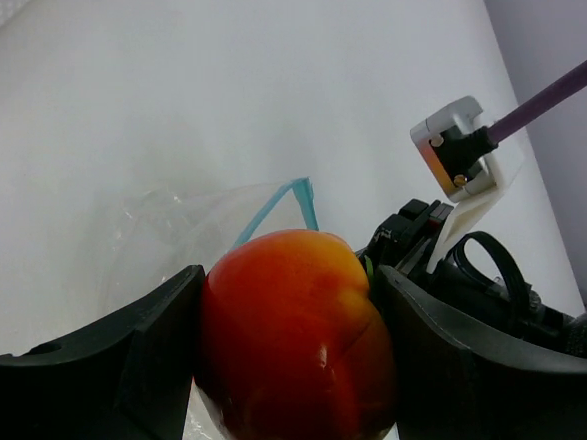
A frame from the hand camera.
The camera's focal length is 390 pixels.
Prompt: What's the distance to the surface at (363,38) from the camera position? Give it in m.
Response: 0.518 m

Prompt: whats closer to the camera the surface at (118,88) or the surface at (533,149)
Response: the surface at (118,88)

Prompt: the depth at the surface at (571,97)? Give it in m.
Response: 0.595 m

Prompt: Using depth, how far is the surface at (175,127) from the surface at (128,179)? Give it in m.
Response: 0.071 m

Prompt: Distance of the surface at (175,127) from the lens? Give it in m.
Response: 0.384 m

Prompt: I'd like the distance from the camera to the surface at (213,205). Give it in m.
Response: 0.382 m

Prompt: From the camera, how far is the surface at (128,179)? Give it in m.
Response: 0.355 m

